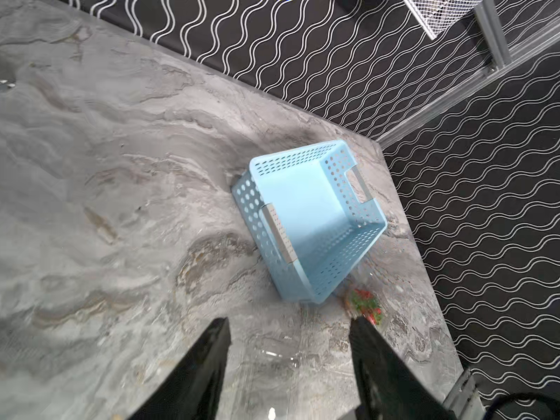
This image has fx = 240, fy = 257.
What forward distance along the gripper's pointing direction separates the fingertips from the blue basket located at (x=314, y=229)? Tell me briefly.
Looks like 13.6 inches.
The blue basket, relative to the gripper: left side or right side? Answer in a sentence.
I'd say right.
